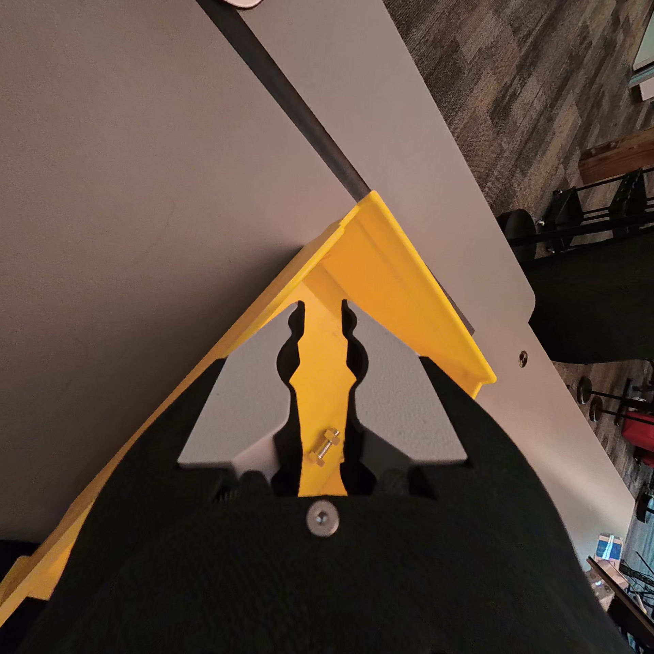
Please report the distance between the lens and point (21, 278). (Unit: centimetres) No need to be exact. 17 cm.
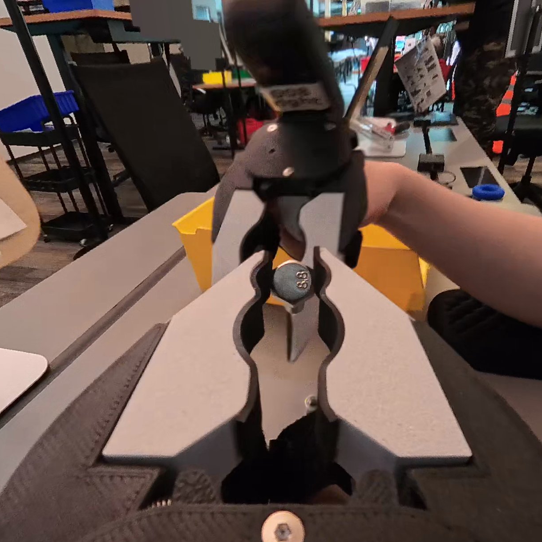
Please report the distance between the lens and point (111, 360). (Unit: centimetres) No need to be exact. 39 cm.
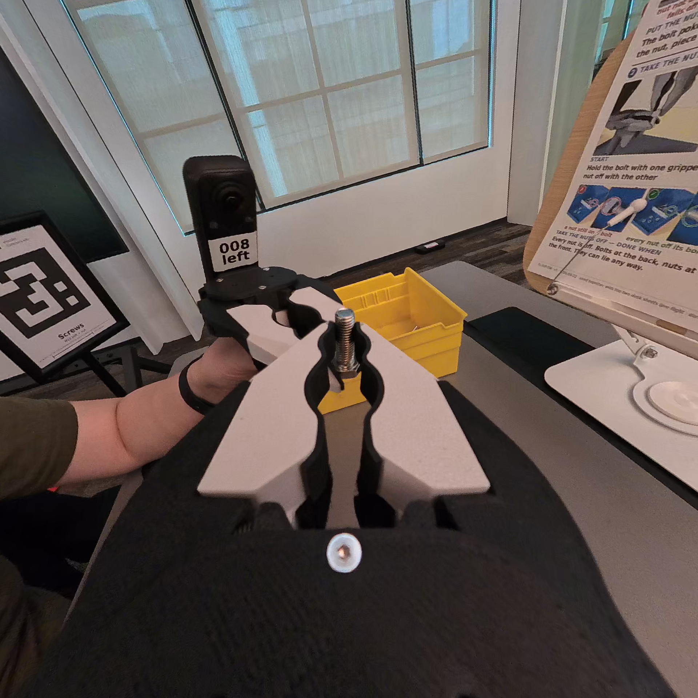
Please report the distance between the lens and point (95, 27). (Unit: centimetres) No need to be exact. 186 cm.
